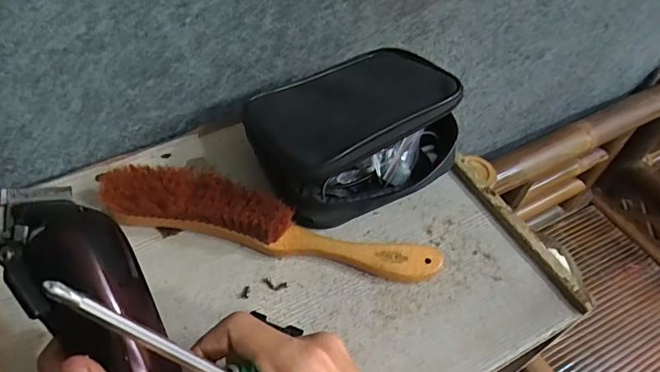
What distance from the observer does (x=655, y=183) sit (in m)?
1.065

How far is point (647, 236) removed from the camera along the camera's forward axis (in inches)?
43.35

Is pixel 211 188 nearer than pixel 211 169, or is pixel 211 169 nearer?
pixel 211 188

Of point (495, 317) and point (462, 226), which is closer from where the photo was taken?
point (495, 317)

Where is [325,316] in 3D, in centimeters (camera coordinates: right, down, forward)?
(-0.3, 9.5, 33.4)

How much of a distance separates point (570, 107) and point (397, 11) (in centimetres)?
57.7

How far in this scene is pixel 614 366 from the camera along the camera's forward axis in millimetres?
916

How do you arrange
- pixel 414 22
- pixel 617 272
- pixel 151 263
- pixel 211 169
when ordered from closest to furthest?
pixel 151 263 < pixel 211 169 < pixel 414 22 < pixel 617 272

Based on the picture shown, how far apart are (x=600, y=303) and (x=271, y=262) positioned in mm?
931

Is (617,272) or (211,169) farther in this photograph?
(617,272)

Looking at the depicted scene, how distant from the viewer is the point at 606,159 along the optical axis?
3.147 feet

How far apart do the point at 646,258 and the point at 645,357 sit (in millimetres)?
237

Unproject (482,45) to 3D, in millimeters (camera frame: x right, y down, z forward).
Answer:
(208, -192, 629)

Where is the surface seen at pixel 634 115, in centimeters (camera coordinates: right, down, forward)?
(58.9, -13.6, 89.1)

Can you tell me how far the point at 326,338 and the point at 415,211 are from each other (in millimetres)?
164

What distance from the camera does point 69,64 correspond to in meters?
0.371

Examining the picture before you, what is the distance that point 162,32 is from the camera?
391mm

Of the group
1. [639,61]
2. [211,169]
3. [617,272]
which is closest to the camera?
[211,169]

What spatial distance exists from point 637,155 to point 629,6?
481 mm

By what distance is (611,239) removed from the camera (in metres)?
1.090

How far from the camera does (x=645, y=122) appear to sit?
0.925 m

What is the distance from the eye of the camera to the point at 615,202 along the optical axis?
3.773 feet

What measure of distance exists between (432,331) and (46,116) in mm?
358
